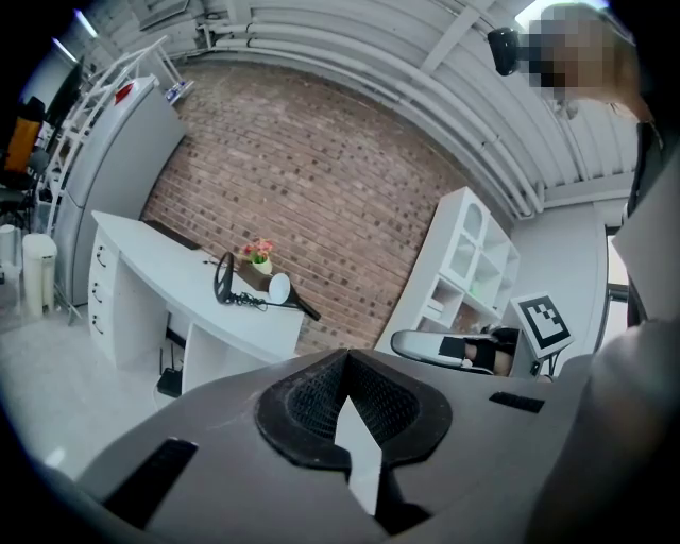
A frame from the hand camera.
> Give the depth of the point at column 405, row 328 relative to the camera.
89.3 centimetres
> What's the distance from my viewpoint to the lamp located at column 250, row 300?
53.2 centimetres
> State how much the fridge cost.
I can't tell its price from the photo.
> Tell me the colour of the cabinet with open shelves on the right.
The cabinet with open shelves is white.
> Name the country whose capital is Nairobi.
Kenya.
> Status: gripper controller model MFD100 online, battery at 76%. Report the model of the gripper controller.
The gripper controller model is MFD100.
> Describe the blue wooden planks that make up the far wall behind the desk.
The wall behind the desk isn't blue wooden planks; it has a reddish-brown brick pattern.
